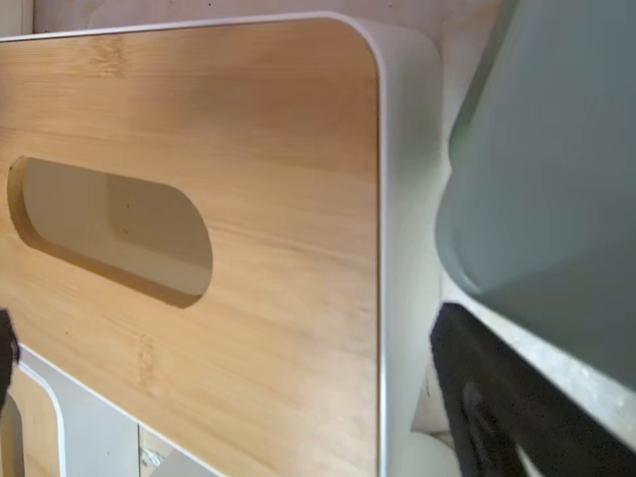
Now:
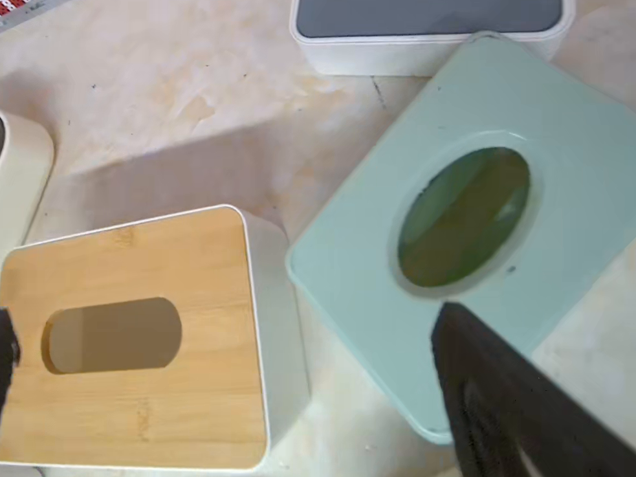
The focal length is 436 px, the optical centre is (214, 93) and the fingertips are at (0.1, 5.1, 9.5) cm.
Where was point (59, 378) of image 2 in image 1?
[35, 253]
